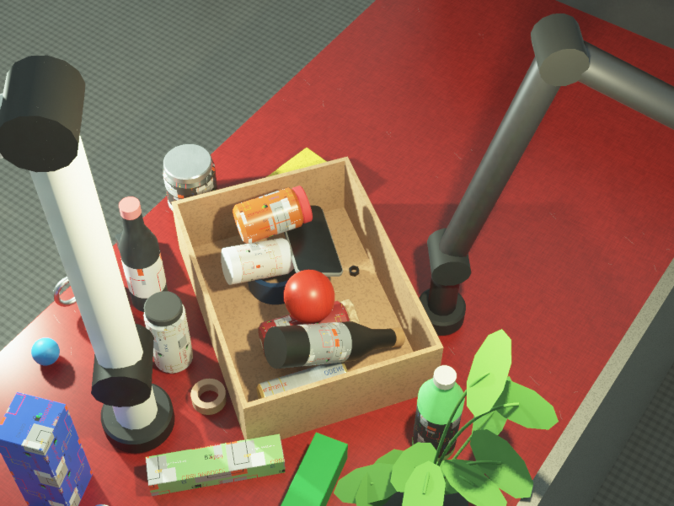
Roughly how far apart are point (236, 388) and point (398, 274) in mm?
315

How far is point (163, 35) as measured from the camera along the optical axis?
133.88 inches

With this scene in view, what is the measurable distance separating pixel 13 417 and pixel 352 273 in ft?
2.003

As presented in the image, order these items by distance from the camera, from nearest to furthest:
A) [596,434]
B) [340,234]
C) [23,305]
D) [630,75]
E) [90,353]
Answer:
[630,75] → [596,434] → [90,353] → [340,234] → [23,305]

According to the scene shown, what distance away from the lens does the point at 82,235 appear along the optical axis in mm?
1171

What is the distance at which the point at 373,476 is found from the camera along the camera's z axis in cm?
131.4

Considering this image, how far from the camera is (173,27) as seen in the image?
3.427m

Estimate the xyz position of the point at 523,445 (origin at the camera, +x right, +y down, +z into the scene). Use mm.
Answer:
(275, 284, 1544)

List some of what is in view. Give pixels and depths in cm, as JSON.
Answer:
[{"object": "bottle", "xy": [438, 410], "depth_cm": 141.8}]

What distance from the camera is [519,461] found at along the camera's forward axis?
1247 millimetres

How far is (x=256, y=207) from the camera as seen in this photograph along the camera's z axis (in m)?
1.630

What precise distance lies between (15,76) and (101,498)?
685 mm

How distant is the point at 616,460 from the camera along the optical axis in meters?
2.472

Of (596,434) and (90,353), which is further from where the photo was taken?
(90,353)

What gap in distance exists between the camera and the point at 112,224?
2.907 metres

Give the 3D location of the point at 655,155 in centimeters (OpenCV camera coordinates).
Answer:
(58.2, -17.8, 191.1)

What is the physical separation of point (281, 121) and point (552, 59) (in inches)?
32.13

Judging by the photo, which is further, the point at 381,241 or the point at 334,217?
the point at 334,217
